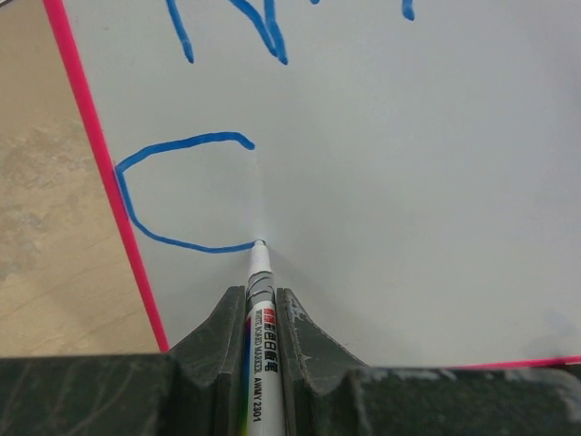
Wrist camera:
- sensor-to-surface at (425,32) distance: 5.3 in.
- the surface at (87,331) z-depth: 11.0 in.
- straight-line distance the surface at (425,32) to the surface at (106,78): 4.1 in.
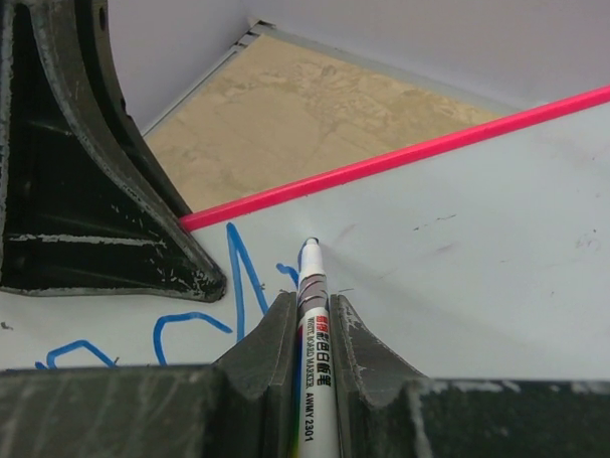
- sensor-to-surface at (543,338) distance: 8.4 in.
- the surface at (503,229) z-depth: 7.5 in.
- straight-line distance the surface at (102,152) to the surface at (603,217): 8.2 in.
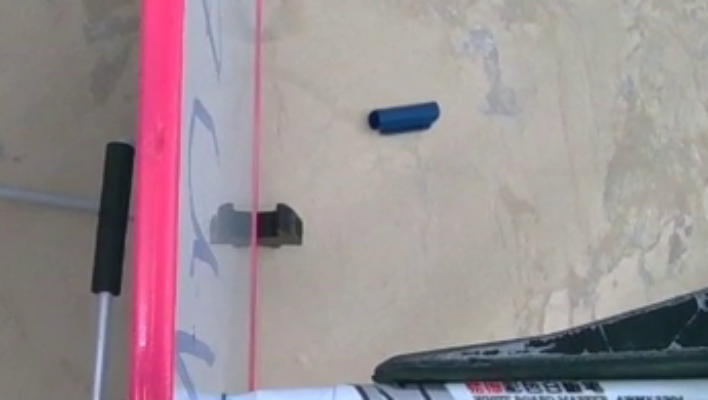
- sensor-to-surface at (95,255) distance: 15.3 in.
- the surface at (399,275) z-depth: 19.1 in.
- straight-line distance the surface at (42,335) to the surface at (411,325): 8.0 in.
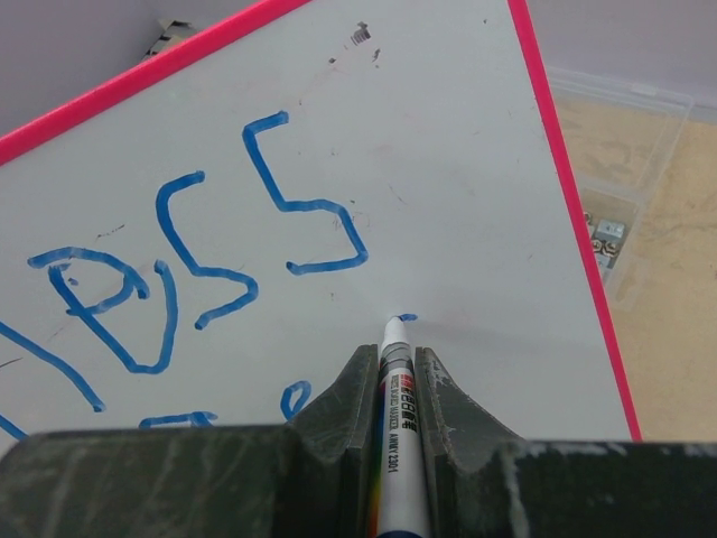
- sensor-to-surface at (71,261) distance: 6.0 in.
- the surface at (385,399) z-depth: 4.0 in.
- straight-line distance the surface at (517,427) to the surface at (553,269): 3.2 in.
